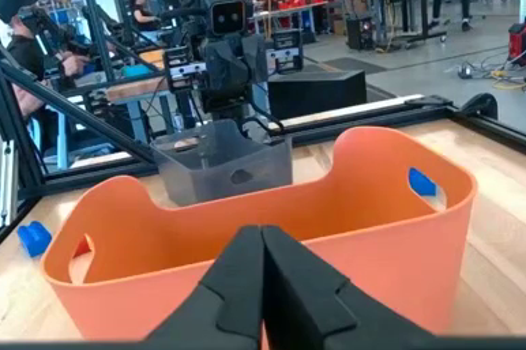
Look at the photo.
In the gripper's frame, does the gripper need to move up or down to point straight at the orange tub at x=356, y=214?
Down.
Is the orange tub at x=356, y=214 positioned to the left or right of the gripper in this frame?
Right.
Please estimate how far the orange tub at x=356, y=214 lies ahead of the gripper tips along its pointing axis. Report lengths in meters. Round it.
Around 0.27 m.
